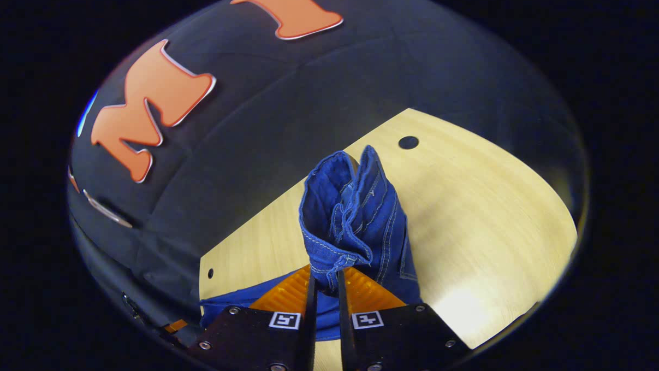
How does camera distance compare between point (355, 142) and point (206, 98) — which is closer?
point (206, 98)

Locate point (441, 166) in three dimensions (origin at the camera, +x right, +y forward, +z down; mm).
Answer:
(239, 316, -48)

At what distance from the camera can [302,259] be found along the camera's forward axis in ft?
1.10

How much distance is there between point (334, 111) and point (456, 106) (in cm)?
45.0

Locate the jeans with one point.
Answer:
(355,216)

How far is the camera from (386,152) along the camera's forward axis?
42.3cm

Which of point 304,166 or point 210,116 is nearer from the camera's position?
point 210,116

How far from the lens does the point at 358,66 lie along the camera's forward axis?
1.075 feet

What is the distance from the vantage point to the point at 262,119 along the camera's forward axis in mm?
345

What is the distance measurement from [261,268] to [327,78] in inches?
21.27

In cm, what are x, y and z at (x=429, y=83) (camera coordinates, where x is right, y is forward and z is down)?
(32.1, 40.1, -37.3)

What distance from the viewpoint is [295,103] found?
1.146 ft

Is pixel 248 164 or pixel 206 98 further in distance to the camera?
pixel 248 164

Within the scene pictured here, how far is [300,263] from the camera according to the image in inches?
12.97

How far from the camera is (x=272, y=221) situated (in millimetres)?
471

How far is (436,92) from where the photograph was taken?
42.3 cm

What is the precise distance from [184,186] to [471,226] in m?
0.64

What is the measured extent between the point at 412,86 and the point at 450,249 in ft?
1.69
